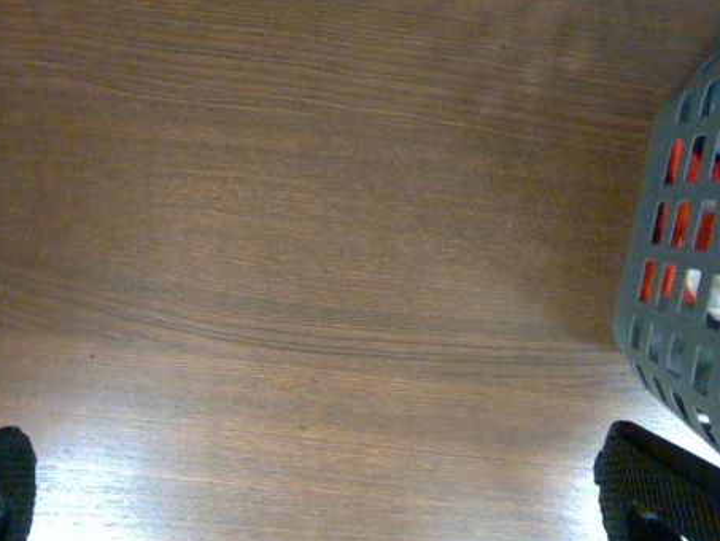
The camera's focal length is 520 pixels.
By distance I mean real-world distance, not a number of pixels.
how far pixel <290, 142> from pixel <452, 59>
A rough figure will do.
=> 0.12m
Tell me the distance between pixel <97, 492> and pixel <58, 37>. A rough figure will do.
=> 0.33m
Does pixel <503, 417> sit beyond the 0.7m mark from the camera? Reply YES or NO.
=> NO
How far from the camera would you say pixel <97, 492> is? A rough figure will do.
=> 0.38m
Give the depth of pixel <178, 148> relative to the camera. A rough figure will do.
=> 0.35m
